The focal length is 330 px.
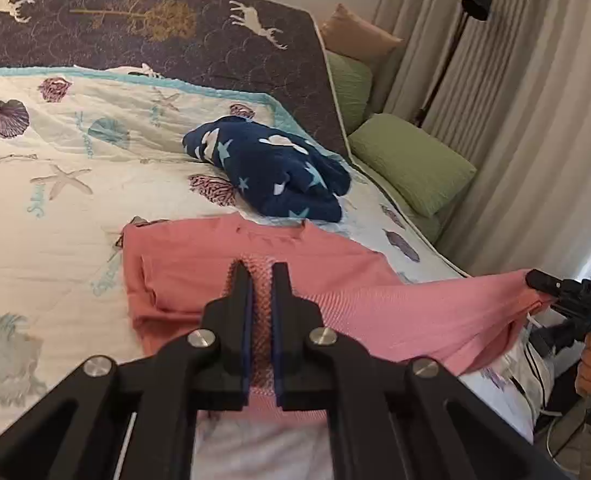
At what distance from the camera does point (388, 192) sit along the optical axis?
1.117 meters

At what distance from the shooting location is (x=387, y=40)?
4.315ft

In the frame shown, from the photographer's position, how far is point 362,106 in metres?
1.469

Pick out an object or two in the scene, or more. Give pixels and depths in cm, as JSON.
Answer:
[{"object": "pink garment", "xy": [193, 275], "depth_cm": 34.9}]

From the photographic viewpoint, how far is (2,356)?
0.193 m

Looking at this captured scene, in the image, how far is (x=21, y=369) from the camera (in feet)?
0.644

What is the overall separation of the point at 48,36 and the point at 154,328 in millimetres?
928

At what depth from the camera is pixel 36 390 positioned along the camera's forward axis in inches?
7.51

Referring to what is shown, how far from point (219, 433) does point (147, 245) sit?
8.76 inches

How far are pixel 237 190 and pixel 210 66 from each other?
629 mm

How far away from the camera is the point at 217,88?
942 mm

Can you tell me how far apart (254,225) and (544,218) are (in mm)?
1165

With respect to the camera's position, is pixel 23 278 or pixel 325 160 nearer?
pixel 23 278

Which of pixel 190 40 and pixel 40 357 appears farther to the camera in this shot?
pixel 190 40

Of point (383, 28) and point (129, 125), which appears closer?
point (129, 125)

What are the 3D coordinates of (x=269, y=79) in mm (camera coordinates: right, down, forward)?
(-82, -557, 1068)

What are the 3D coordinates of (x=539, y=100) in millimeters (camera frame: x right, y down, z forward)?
(975, -487, 964)

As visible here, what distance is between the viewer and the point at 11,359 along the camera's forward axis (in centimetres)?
19.7
